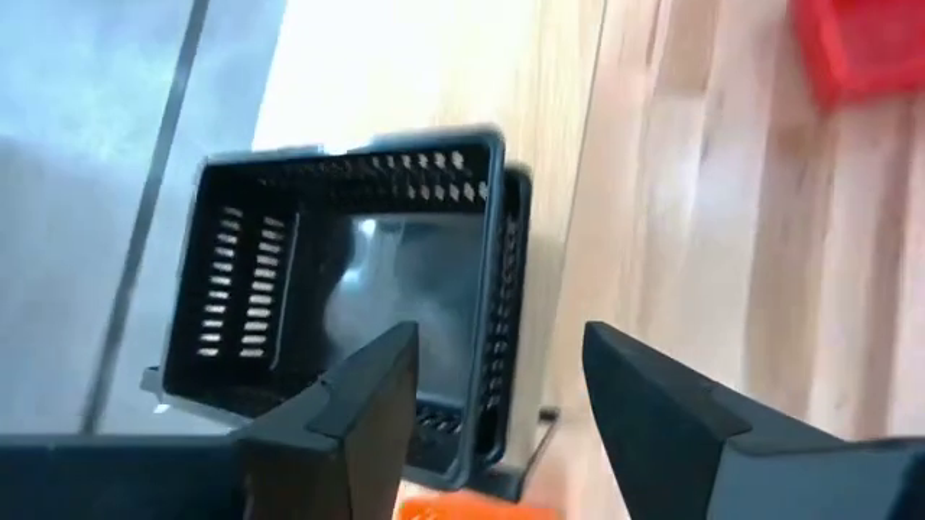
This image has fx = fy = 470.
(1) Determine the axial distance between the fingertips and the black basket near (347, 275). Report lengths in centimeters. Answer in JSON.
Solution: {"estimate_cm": 15.6}
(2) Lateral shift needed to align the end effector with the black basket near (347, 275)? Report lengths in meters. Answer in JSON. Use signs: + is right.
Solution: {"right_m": -0.079}
